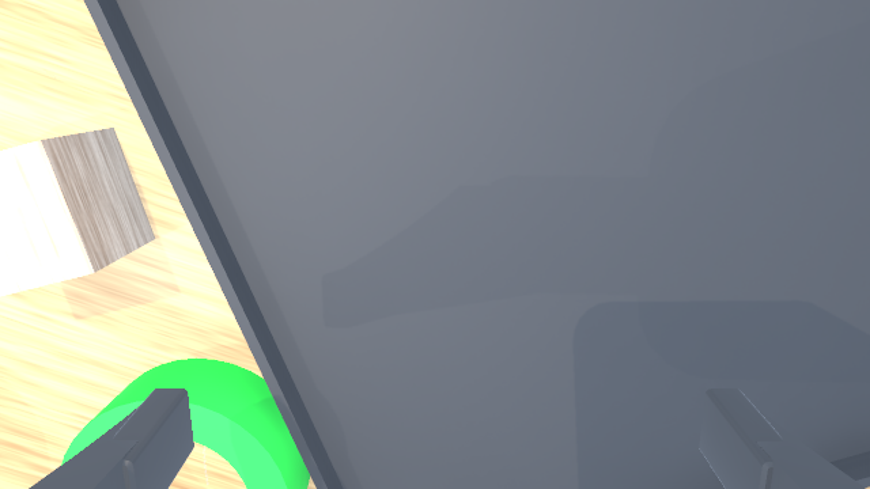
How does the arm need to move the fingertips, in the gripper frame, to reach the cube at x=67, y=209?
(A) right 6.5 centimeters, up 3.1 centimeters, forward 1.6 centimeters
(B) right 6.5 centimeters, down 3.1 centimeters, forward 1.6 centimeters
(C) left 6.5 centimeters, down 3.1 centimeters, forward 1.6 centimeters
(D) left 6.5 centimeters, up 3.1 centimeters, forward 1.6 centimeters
D
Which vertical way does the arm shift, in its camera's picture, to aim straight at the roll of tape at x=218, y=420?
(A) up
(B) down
B
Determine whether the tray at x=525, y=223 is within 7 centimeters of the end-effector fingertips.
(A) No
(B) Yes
B
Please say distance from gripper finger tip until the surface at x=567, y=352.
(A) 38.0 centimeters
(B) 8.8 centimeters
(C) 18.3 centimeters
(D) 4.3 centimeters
D
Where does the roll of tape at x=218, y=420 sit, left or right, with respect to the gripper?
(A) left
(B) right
A
